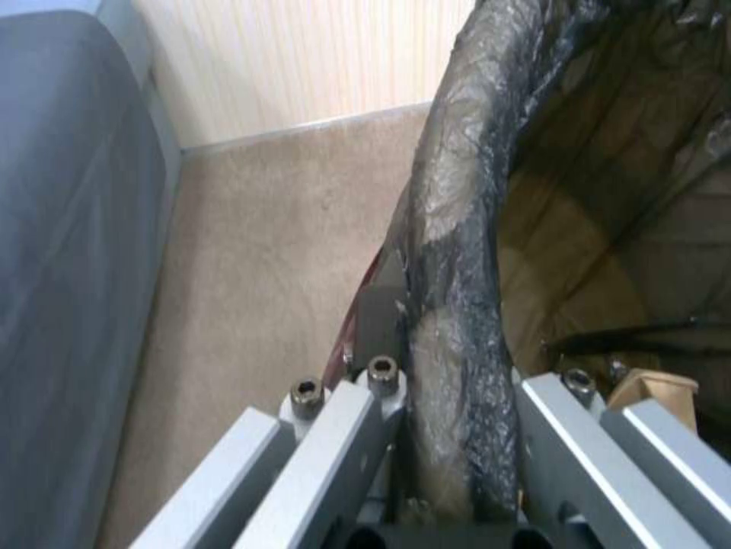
From where this photo was taken, how far away is the surface at 31,29?
[A] 247 mm
[B] 125 mm
[C] 63 mm
[D] 487 mm
D

Can you tell me whether the surface at 75,194 or the surface at 129,146 is closer to the camera?
[A] the surface at 75,194
[B] the surface at 129,146
A

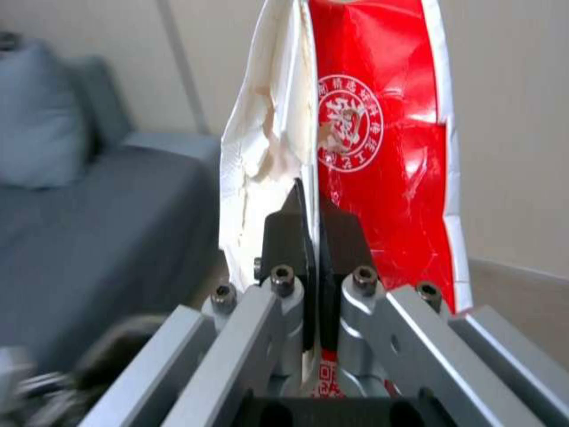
From where this photo was taken, how far away is the surface at 213,108?
[A] 1073 mm
[B] 2685 mm
[C] 1697 mm
A

Can you tell me whether the surface at 45,315 or the surface at 138,114 is closer to the camera?
[A] the surface at 45,315
[B] the surface at 138,114
A

